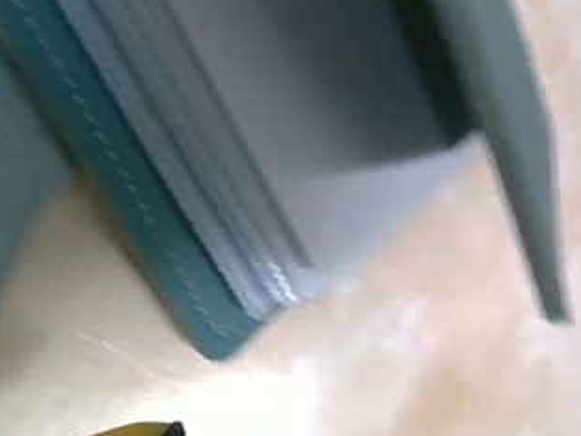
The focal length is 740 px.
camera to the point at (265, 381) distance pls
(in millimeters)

around 139 mm

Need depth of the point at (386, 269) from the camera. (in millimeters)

around 152 mm

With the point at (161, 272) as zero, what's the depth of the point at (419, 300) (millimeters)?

around 40 mm

